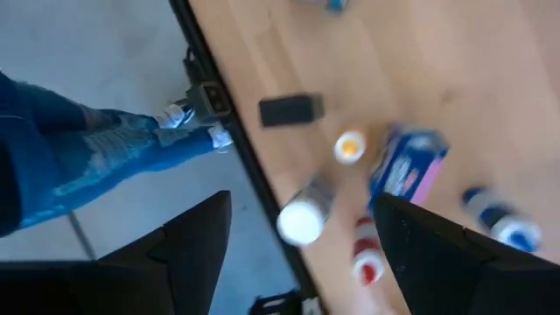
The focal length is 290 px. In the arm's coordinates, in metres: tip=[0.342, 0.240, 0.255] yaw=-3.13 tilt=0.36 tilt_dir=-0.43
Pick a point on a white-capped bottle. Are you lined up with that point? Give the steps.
White-capped bottle: at (304, 217)
Where the gripper would land: (348, 141)
Offset right in the image ~ -0.038 m
Offset up in the image ~ -0.077 m
Image right, in the arm's axes = (cos(yaw), sin(yaw)) = (cos(-3.13), sin(-3.13)) = (-1.000, -0.012)
Image up, in the arm's axes = (-sin(yaw), cos(yaw)) = (0.012, -1.000)
Move = offset right * image right + offset up * image up = -0.038 * (-1.000, -0.012) + (-0.077) * (0.012, -1.000) = (0.037, 0.077) m
New position = tip + move = (0.342, 0.240) + (0.037, 0.077) = (0.379, 0.317) m
Distance to move = sqrt(0.037**2 + 0.077**2) = 0.085 m
Lined up (within 0.02 m)? 0.085 >= 0.02, so no
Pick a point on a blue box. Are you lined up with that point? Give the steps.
Blue box: at (405, 168)
Where the gripper would land: (348, 141)
Offset right in the image ~ 0.048 m
Offset up in the image ~ -0.015 m
Image right, in the arm's axes = (cos(yaw), sin(yaw)) = (cos(-3.13), sin(-3.13)) = (-1.000, -0.012)
Image up, in the arm's axes = (-sin(yaw), cos(yaw)) = (0.012, -1.000)
Move = offset right * image right + offset up * image up = 0.048 * (-1.000, -0.012) + (-0.015) * (0.012, -1.000) = (-0.048, 0.014) m
New position = tip + move = (0.342, 0.240) + (-0.048, 0.014) = (0.294, 0.254) m
Distance to move = sqrt((-0.048)**2 + 0.014**2) = 0.050 m
Lined up (within 0.02 m)? 0.050 >= 0.02, so no
